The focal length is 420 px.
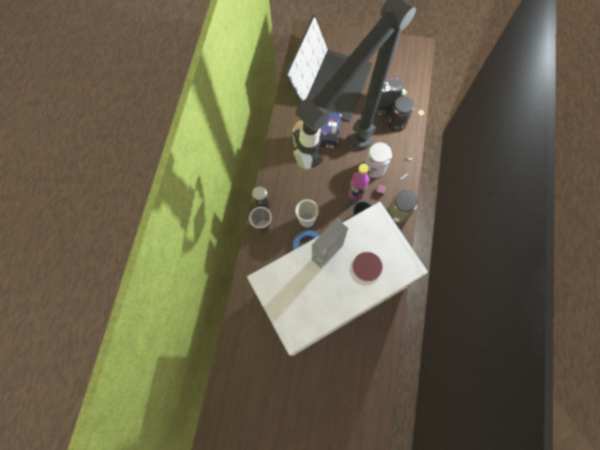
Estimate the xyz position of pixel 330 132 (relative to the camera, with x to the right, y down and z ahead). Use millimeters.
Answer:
(122, -368, 1672)

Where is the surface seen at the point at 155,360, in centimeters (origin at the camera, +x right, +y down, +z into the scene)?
(-42.8, 40.0, 123.9)

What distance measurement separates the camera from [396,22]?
1.09 m

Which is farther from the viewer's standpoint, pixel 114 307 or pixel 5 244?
pixel 5 244

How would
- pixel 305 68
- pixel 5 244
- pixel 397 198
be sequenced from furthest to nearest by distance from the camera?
pixel 5 244 → pixel 305 68 → pixel 397 198

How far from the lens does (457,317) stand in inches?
67.90

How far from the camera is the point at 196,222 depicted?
4.581 ft

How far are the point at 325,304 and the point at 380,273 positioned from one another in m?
0.19

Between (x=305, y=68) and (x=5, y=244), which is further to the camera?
(x=5, y=244)

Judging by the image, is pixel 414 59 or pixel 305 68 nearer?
pixel 305 68

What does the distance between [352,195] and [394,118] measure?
35.4 centimetres

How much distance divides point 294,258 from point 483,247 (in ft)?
2.54

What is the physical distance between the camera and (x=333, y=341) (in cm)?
148.8

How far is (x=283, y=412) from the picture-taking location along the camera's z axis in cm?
142.0

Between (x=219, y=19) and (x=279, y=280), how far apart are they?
817 millimetres

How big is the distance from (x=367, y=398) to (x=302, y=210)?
0.70 metres

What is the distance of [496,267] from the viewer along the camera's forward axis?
4.682 feet

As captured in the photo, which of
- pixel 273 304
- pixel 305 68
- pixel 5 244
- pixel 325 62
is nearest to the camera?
pixel 273 304

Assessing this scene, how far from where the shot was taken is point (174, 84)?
107.33 inches

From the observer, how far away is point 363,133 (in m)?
1.60

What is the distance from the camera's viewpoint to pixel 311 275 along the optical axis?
1.25 m

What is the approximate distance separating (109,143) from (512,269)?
2.35m

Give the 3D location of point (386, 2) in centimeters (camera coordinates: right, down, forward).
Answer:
(22.5, -57.7, 108.5)
